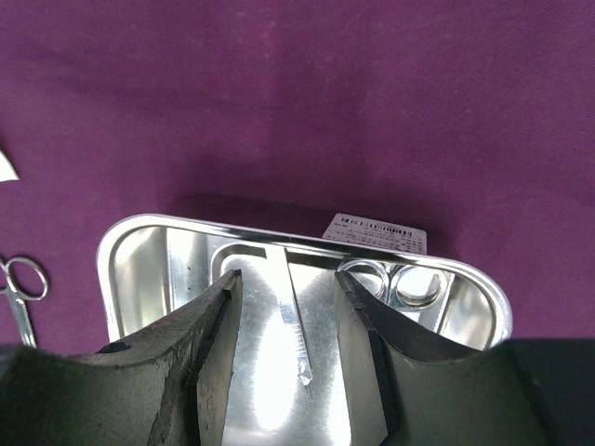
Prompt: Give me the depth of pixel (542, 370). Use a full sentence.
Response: The distance between the lens and pixel (542, 370) is 3 centimeters.

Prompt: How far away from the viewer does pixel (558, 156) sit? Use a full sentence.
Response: Relative to the camera, pixel (558, 156) sits at a depth of 14 centimeters.

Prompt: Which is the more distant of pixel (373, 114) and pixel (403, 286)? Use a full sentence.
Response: As for pixel (373, 114) and pixel (403, 286), the farther away is pixel (403, 286).

